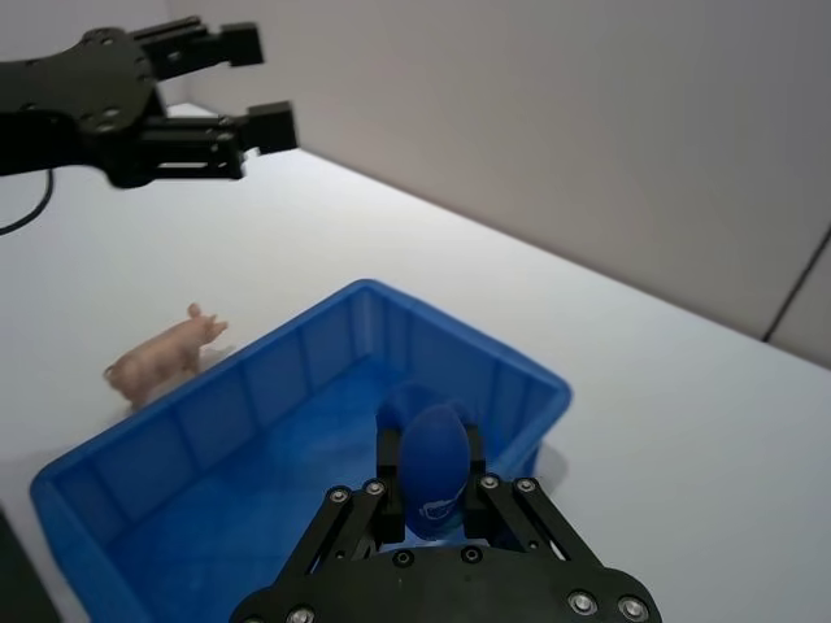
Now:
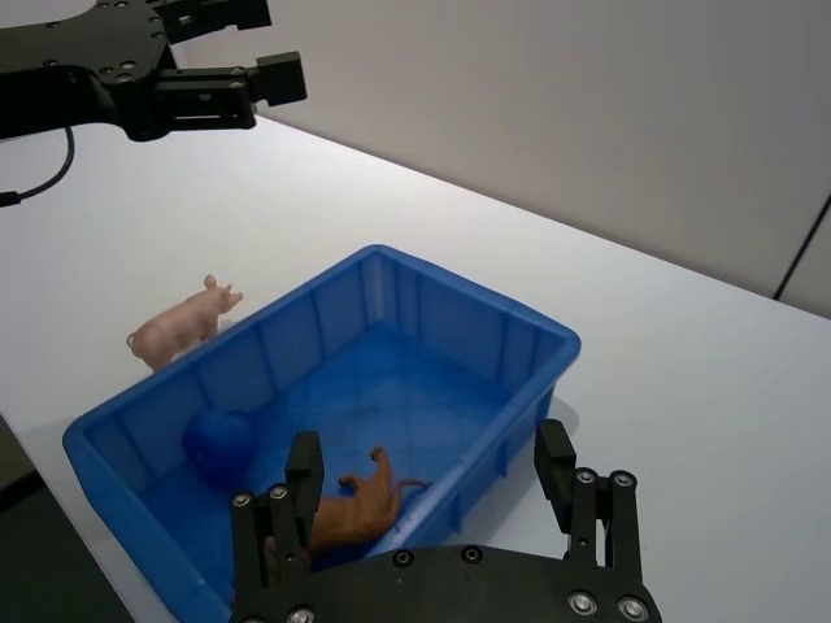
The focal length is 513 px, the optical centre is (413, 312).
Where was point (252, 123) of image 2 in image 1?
[241, 174]
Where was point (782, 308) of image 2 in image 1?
[772, 352]
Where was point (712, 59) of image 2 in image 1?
[707, 103]
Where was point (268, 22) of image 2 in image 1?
[261, 60]
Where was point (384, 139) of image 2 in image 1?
[377, 161]
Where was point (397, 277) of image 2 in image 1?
[387, 312]
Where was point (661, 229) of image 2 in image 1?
[652, 265]
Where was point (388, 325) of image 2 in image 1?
[376, 359]
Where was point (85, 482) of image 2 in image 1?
[50, 538]
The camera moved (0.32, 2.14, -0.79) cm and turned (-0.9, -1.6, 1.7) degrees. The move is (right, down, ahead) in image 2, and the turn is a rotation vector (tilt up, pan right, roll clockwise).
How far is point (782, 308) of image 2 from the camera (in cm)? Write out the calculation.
In image 1: (772, 352)
Lens distortion: small
With the camera's turn undone = (772, 352) rotated by (0.9, 1.6, -1.7) degrees = (794, 334)
Shift in y = 334 − 308 = 26 px
Pixels from centre = 334 − 312 = 22 px
Depth = (focal length × move down − pixels from centre × move ahead) ÷ shift = (513 × 2.14 − 22 × (-0.79)) ÷ 26 = (1097.82 − (-17.38)) ÷ 26 = 1115.2 ÷ 26 = 42.9 cm
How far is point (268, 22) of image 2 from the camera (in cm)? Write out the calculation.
In image 1: (261, 60)
Lens distortion: small
With the camera's turn undone = (261, 60) rotated by (0.9, 1.6, -1.7) degrees = (268, 56)
Shift in y = 56 − 22 = 34 px
Pixels from centre = 56 − 312 = -256 px
Depth = (focal length × move down − pixels from centre × move ahead) ÷ shift = (513 × 2.14 − (-256) × (-0.79)) ÷ 34 = (1097.82 − 202.24) ÷ 34 = 895.58 ÷ 34 = 26.3 cm
